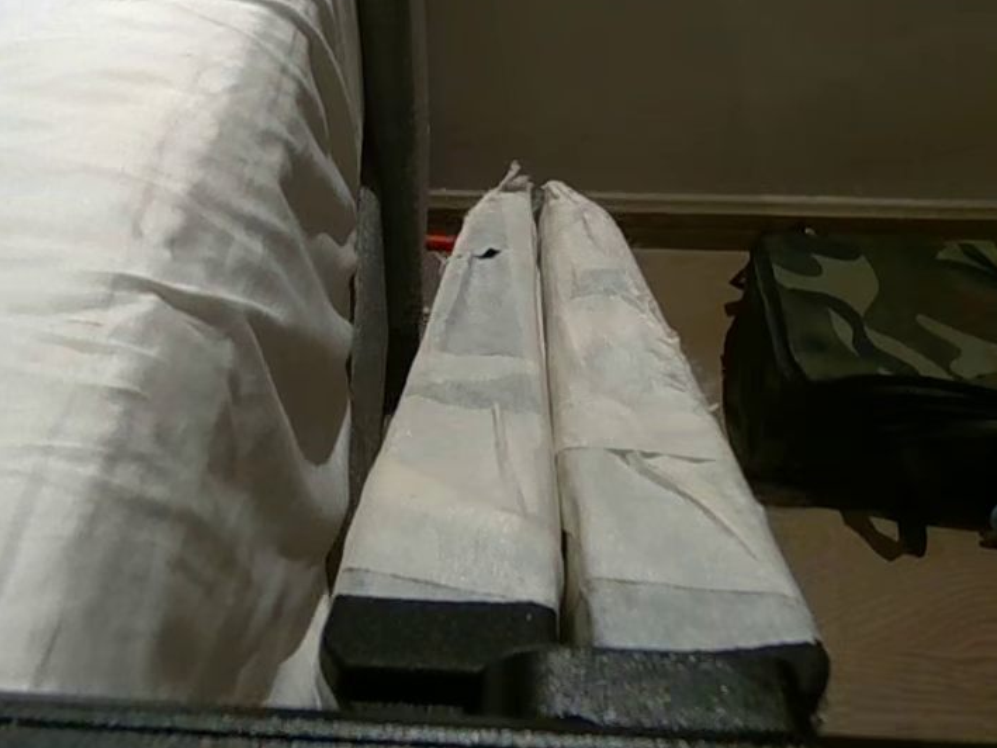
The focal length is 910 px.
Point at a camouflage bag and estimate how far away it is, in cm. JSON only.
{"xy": [937, 360], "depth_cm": 75.0}
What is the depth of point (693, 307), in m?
1.03
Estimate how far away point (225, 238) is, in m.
0.32
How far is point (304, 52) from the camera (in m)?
0.44
